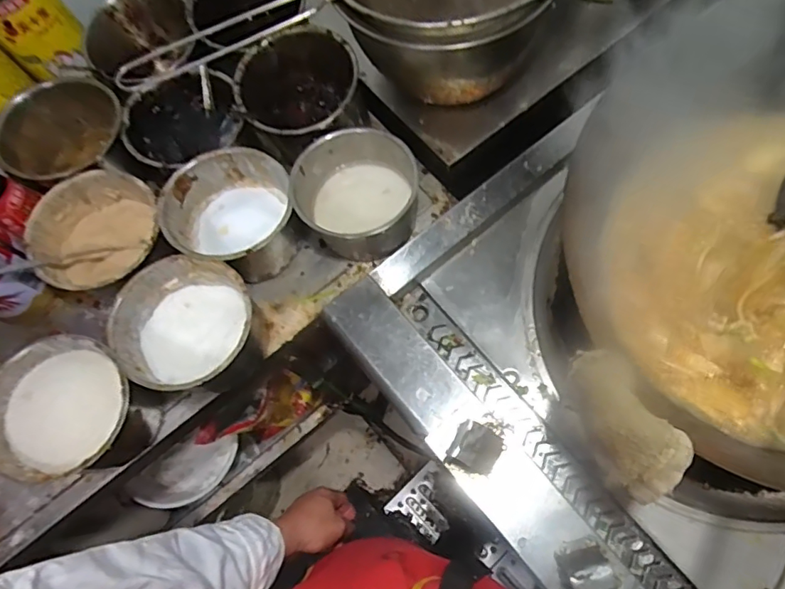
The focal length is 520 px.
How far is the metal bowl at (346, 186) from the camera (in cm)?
65.9
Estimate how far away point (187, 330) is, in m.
0.569
